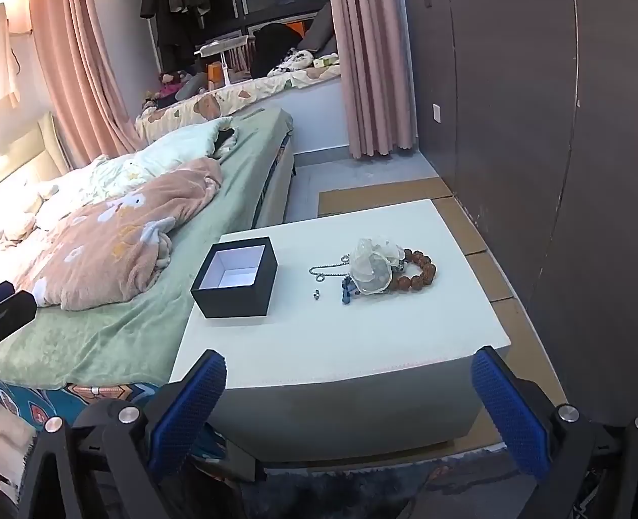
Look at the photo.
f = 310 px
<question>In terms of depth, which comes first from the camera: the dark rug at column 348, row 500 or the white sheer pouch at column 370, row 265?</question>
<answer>The white sheer pouch, it seems.</answer>
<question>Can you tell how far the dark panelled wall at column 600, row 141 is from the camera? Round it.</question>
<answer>Roughly 39 cm.</answer>
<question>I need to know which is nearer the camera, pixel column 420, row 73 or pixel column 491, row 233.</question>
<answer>It looks like pixel column 491, row 233 is nearer.</answer>
